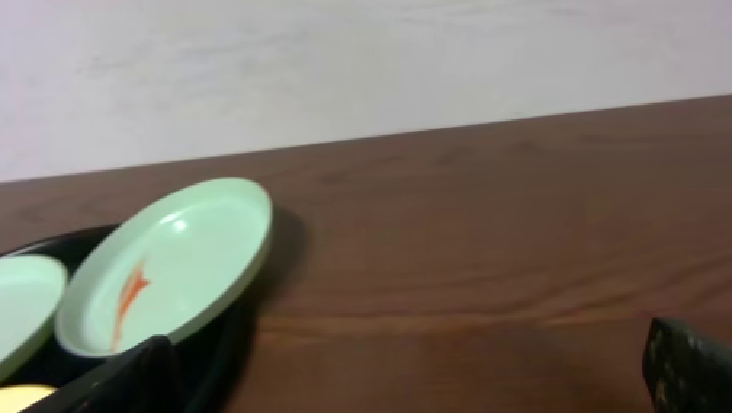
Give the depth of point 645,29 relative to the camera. Approximately 20.3 inches
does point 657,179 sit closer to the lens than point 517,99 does Yes
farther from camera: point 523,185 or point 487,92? Point 487,92
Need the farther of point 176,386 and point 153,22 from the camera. Point 153,22
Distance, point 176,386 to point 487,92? Approximately 21.2 inches
